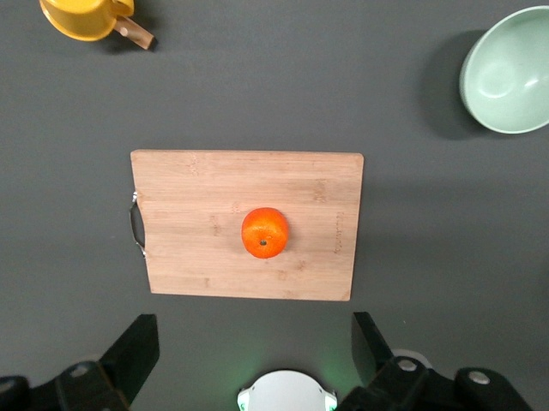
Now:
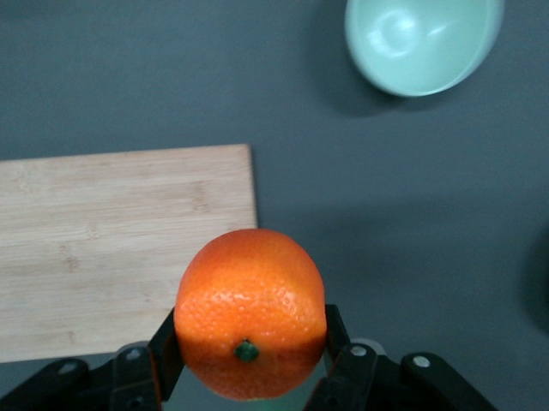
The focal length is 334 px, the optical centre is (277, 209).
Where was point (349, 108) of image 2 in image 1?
[446, 133]
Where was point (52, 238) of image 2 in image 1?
[206, 209]
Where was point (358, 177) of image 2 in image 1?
[444, 187]
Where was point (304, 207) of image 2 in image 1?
[397, 206]
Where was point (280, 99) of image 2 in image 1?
[393, 122]
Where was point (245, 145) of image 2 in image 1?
[361, 155]
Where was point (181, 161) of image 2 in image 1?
[311, 163]
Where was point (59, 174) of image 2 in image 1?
[220, 164]
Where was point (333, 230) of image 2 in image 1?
[416, 226]
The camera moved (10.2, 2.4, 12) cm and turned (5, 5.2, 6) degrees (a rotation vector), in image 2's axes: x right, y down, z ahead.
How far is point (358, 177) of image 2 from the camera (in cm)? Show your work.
Same point in image 1: (444, 187)
Lens distortion: small
Corrected for the turn = (444, 187) rotated by (-5, -5.2, -6) degrees = (406, 201)
Disparity in x = 406 - 358 = 48 px
Pixels from centre = 406 - 277 = 129 px
Depth = (focal length * move right - pixels from centre * move ahead) / disparity = (334 * 10.2 - 129 * 12) / 48 = (3406.8 - 1548) / 48 = 1858.8 / 48 = 38.7 cm
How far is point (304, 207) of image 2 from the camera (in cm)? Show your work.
Same point in image 1: (397, 206)
Lens distortion: small
Corrected for the turn = (397, 206) rotated by (-5, -5.2, -6) degrees = (365, 224)
Disparity in x = 365 - 304 = 61 px
Pixels from centre = 365 - 277 = 88 px
Depth = (focal length * move right - pixels from centre * move ahead) / disparity = (334 * 10.2 - 88 * 12) / 61 = (3406.8 - 1056) / 61 = 2350.8 / 61 = 38.5 cm
